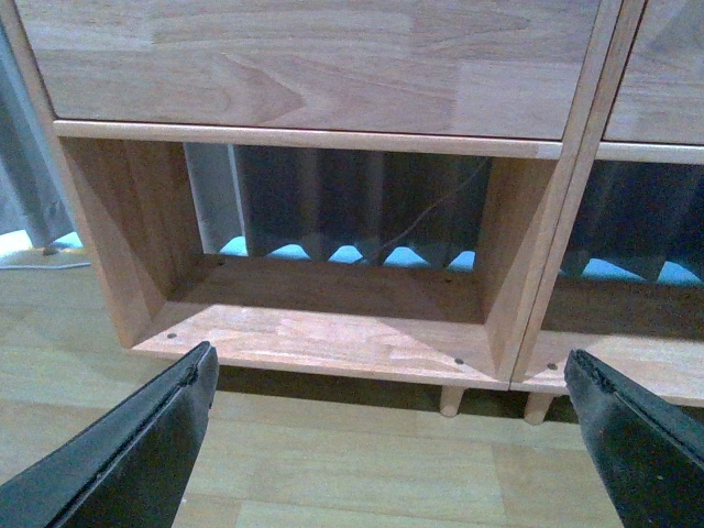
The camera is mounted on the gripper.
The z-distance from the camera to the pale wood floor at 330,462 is 653mm.
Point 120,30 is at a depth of 423mm.
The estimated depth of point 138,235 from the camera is 667mm.
